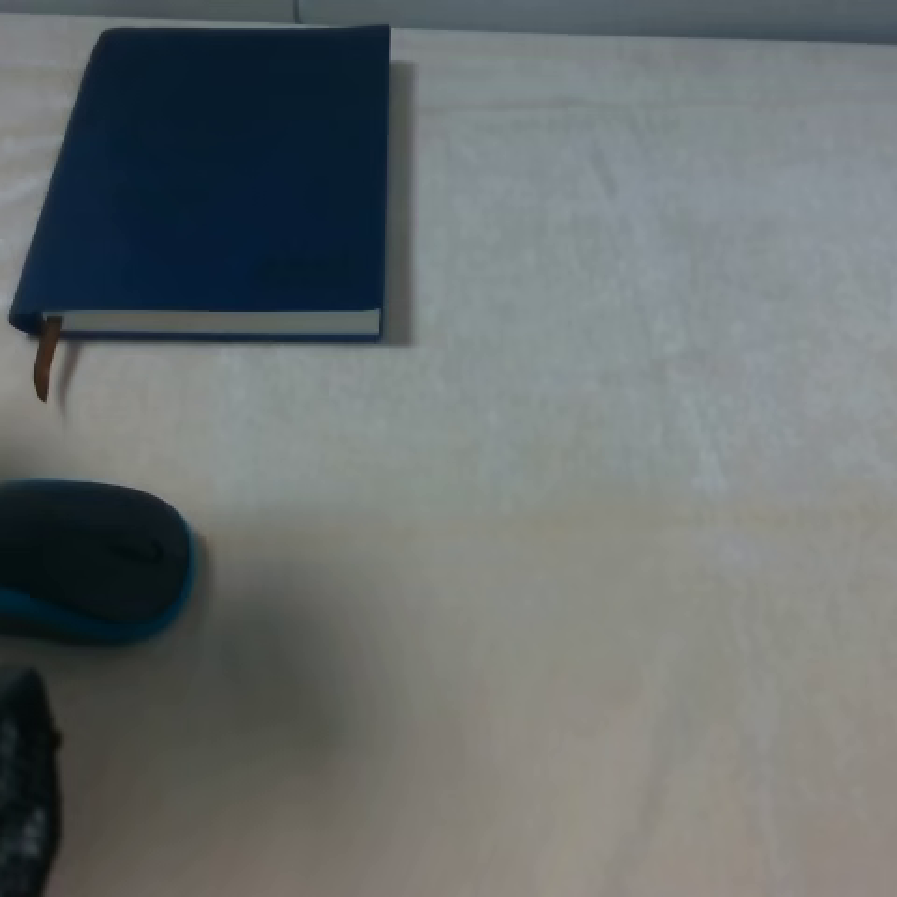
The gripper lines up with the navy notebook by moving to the left.
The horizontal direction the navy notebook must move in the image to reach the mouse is left.
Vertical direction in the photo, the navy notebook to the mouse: down.
